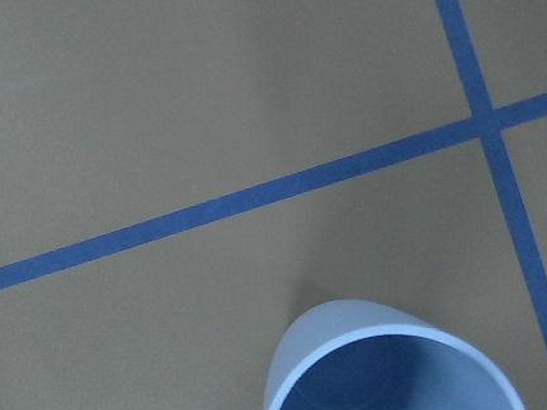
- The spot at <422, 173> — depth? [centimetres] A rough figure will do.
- Somewhere near 28 centimetres.
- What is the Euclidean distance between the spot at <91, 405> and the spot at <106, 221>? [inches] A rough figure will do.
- Roughly 3 inches in a straight line.
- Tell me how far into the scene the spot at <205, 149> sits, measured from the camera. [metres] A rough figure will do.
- Depth: 0.28 metres.
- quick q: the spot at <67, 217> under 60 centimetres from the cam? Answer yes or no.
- yes
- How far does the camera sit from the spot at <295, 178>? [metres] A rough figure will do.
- 0.28 metres from the camera.
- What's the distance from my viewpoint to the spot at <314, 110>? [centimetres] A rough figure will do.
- 28 centimetres from the camera.
